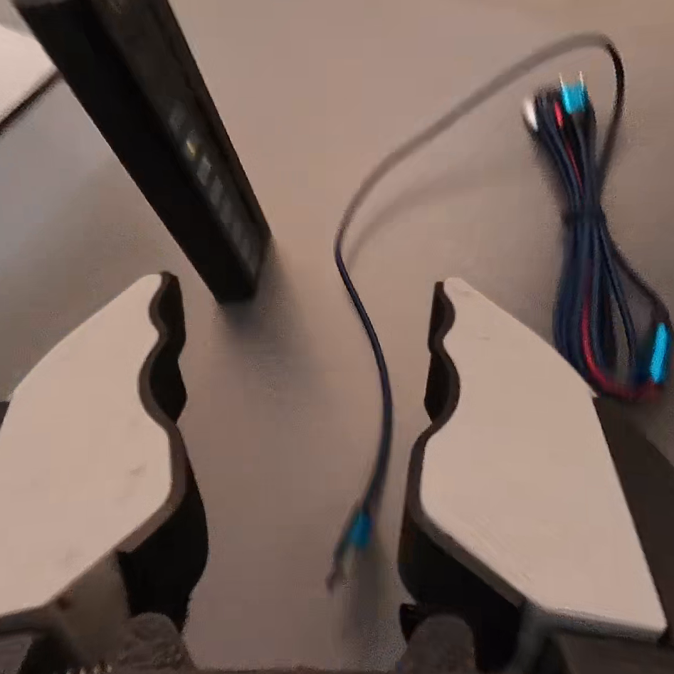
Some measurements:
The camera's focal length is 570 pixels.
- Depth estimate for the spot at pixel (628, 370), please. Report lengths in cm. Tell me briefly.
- Estimated at 24.1cm.
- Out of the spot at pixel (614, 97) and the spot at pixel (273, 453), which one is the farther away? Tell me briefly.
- The spot at pixel (614, 97).
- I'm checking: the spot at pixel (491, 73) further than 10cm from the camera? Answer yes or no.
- yes
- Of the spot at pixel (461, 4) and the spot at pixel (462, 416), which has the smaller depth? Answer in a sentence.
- Pretty sure it's the spot at pixel (462, 416).
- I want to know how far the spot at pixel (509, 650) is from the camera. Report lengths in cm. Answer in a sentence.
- The depth is 6.7cm.
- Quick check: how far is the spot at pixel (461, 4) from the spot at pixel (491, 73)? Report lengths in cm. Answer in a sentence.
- That's roughly 7.2cm.
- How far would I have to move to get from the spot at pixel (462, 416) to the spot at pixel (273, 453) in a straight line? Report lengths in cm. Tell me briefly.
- Looks like 17.4cm.
